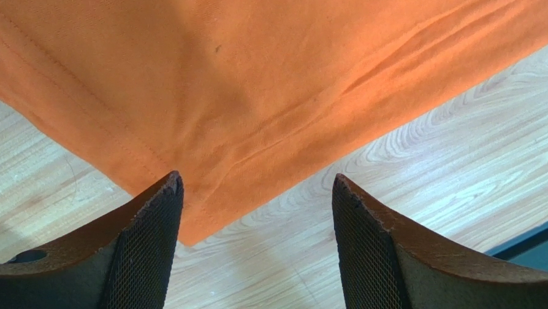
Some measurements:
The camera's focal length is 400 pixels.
Question: In image terms, is the orange cloth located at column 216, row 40 left of the end effector? (Y/N)
Answer: Y

Question: What forward distance along the gripper's axis separates the fingertips from the orange cloth?
Answer: Around 0.048 m

